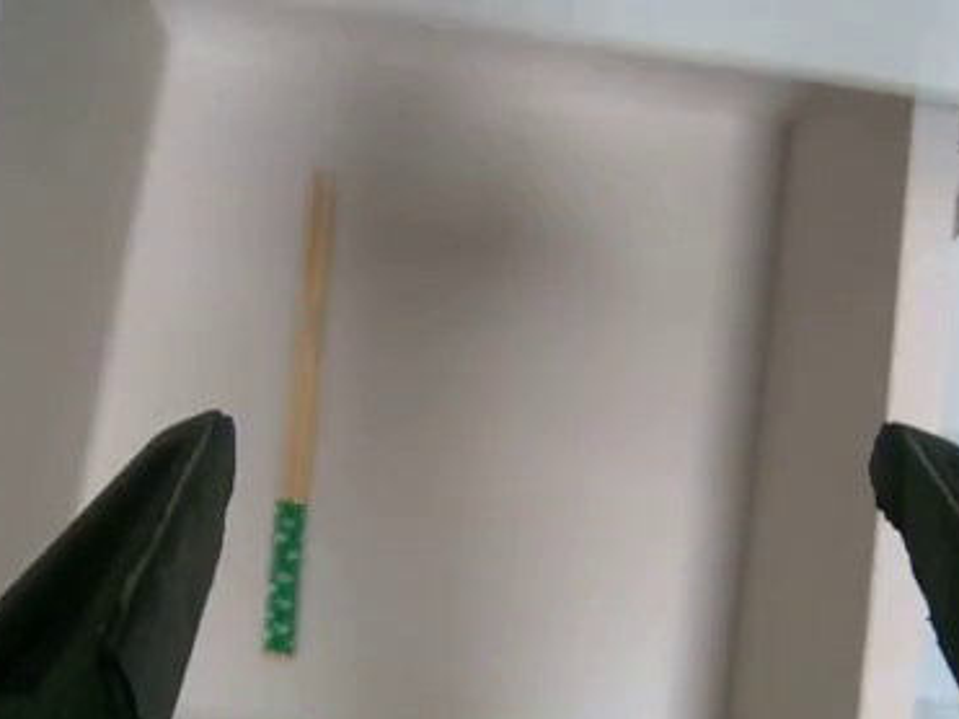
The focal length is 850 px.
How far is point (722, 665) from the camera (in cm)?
40.8
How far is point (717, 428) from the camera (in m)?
0.422
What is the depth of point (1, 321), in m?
0.317
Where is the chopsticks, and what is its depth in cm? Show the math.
Location: (298, 412)
Edge pixels: (278, 655), (322, 174)
Apparent size = √((322 - 278)² + (655 - 174)²) = 483 px
Actual size ≈ 23.9 cm
Distance from the camera = focal length × actual size / apparent size = 850 × 23.9 / 483 = 42.1 cm
